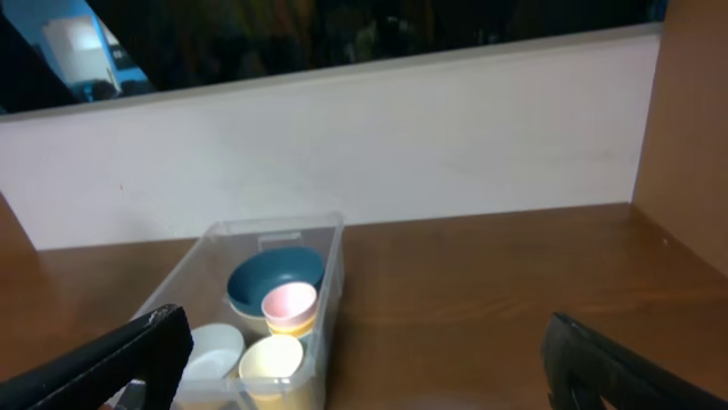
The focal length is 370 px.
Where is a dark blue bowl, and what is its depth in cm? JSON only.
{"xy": [281, 265], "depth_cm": 69.9}
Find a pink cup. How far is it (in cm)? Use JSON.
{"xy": [289, 301], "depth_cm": 54.1}
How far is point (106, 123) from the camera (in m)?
0.894
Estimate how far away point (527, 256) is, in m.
0.731
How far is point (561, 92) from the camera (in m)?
0.770
